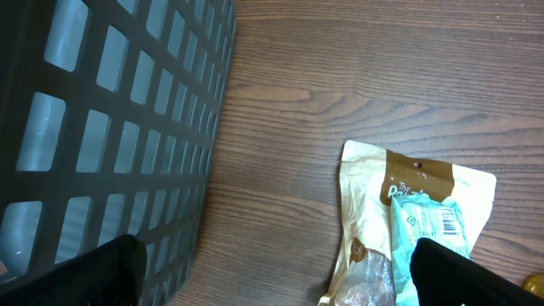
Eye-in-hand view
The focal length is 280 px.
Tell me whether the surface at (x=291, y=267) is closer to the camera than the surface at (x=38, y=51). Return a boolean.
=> False
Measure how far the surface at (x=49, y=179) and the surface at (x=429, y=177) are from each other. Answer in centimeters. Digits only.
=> 29.7
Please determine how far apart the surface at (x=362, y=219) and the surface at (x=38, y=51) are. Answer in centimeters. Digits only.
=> 25.4
